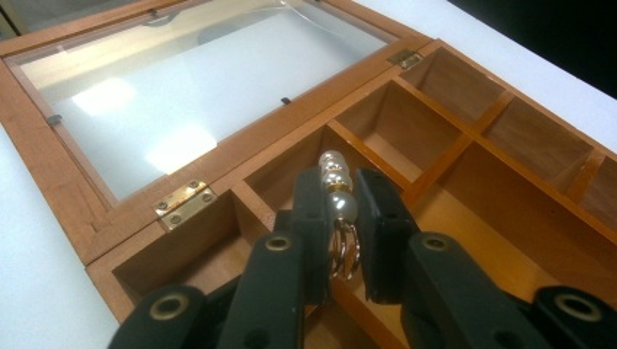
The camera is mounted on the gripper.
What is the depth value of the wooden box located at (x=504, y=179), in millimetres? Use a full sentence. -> The camera is separated from the wooden box located at (x=504, y=179) by 186 millimetres.
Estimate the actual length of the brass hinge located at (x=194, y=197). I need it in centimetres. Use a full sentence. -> The overall length of the brass hinge located at (x=194, y=197) works out to 2.4 centimetres.
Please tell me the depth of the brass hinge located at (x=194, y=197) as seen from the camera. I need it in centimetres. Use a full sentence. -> The camera is separated from the brass hinge located at (x=194, y=197) by 14.1 centimetres.
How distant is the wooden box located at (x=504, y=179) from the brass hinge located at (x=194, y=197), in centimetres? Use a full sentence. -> The distance separating the brass hinge located at (x=194, y=197) and the wooden box located at (x=504, y=179) is roughly 17.3 centimetres.
